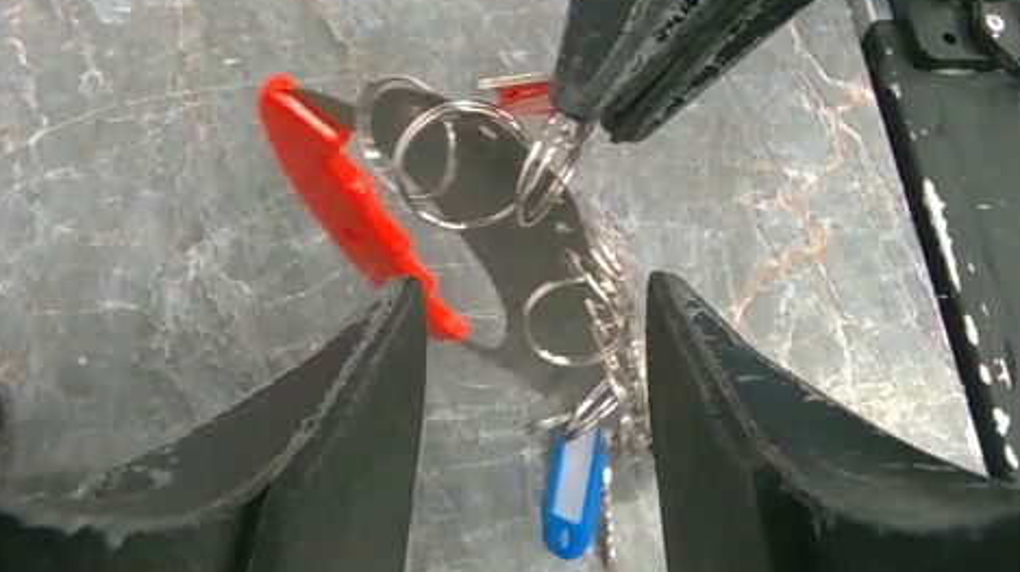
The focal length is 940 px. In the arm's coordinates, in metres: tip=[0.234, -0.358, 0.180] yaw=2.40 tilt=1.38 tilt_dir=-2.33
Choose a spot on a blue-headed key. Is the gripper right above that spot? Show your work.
Blue-headed key: at (570, 490)
Where the gripper would land: (496, 492)
Gap right in the picture ≈ 0.023 m
Gap up in the picture ≈ -0.001 m
Picture right, in the arm's axes = (cos(yaw), sin(yaw)) = (cos(2.40), sin(2.40)) = (-0.737, 0.675)
Picture up, in the arm's axes = (-sin(yaw), cos(yaw)) = (-0.675, -0.737)
Move = gap right × picture right + gap up × picture up = 0.023 × (-0.737, 0.675) + (-0.001) × (-0.675, -0.737) = (-0.016, 0.016) m
New position = tip + move = (0.234, -0.358) + (-0.016, 0.016) = (0.218, -0.342) m
Length of the move = √((-0.016)² + 0.016²) = 0.023 m
Lined up (within 0.02 m)? 0.023 ≥ 0.02, so no
